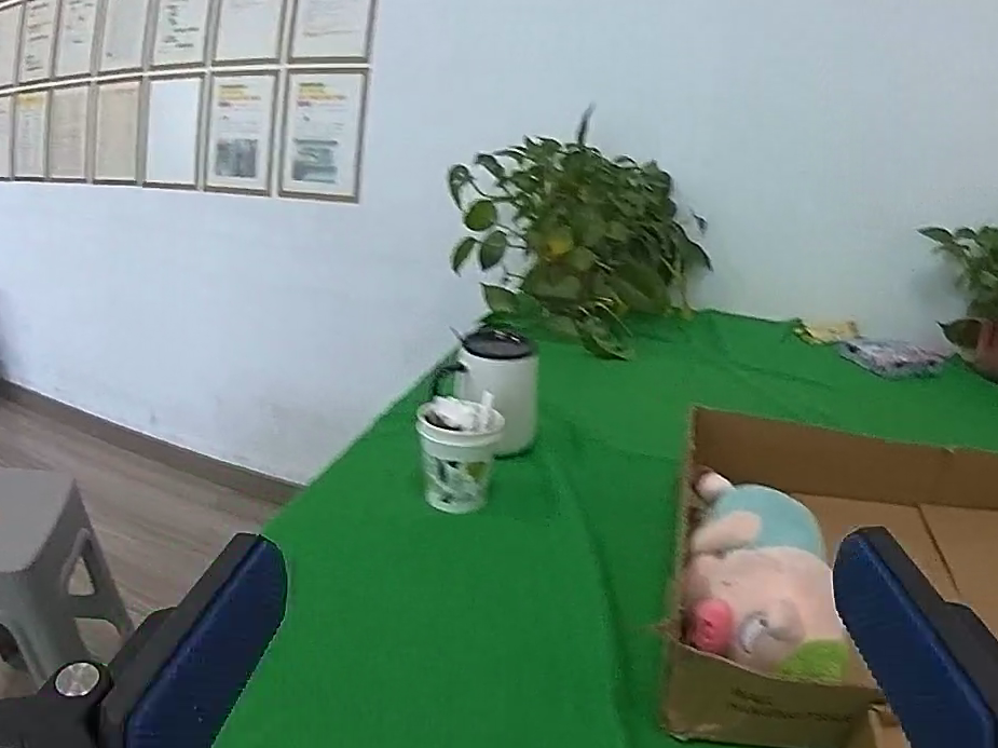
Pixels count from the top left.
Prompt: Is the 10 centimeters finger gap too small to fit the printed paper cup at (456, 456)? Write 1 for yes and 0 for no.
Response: 0

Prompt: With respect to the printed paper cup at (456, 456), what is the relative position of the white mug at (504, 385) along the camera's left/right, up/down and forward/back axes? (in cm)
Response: right by 3; up by 5; forward by 11

